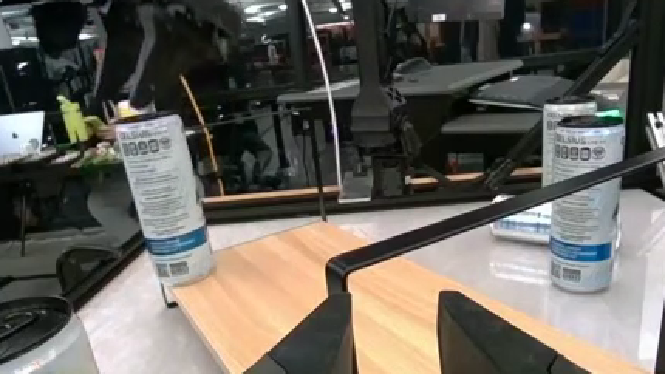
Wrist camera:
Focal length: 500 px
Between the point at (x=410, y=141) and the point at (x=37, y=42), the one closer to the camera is the point at (x=410, y=141).
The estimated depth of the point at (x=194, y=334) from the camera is 463 millimetres.
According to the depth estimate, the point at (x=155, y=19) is 384 millimetres from the camera.
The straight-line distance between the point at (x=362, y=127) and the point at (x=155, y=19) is 387 millimetres.
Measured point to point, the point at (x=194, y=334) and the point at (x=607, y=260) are 386 millimetres apart.
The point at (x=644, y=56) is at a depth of 665 millimetres.
